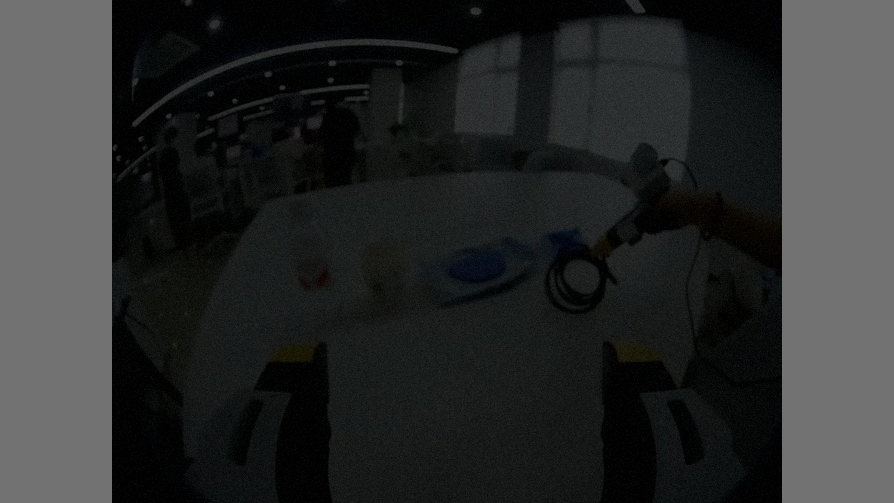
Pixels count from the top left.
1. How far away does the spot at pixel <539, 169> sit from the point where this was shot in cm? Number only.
153
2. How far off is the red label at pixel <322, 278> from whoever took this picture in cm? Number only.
26
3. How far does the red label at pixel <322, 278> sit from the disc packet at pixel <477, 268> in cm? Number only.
25
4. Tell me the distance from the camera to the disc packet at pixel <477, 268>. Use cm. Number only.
41
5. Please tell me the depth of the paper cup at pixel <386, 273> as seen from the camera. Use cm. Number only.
30
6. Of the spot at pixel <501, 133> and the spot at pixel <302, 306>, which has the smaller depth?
spot at pixel <302, 306>
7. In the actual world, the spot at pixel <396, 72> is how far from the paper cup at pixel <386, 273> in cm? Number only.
600
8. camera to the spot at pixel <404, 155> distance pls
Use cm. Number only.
308
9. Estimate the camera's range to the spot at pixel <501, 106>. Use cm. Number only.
307
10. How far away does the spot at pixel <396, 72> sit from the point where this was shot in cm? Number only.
436
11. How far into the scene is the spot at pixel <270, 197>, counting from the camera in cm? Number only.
180
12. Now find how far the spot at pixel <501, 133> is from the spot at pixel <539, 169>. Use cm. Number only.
210
